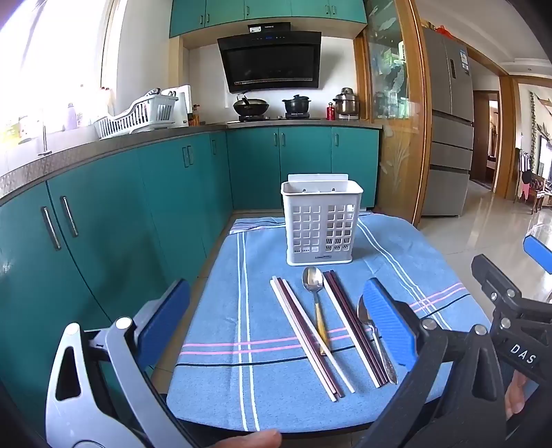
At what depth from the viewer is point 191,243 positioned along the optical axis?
3.304ft

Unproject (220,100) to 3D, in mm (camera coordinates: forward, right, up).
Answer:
(1893, -573, 1222)

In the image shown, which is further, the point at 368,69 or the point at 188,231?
the point at 368,69

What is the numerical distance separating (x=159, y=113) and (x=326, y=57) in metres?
1.840

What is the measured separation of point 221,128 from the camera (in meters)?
1.428

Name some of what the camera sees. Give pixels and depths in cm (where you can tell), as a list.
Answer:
- striped cloth (262, 407)
- perforated white caddy (322, 224): 38.5 cm

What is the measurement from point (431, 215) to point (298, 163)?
1380 millimetres

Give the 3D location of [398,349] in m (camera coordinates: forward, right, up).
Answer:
(0.065, 0.051, -0.055)

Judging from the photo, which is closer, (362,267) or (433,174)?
(362,267)

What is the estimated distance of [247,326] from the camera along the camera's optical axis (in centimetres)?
29.3

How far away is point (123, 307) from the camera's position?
0.471m

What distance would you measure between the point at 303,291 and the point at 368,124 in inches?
63.51

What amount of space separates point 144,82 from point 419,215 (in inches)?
89.29

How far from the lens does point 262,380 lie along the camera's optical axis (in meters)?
0.209

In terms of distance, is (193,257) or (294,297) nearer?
(294,297)

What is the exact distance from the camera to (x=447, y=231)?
142.0 cm

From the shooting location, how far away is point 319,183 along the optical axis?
16.42 inches

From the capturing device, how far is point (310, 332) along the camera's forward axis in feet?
0.911
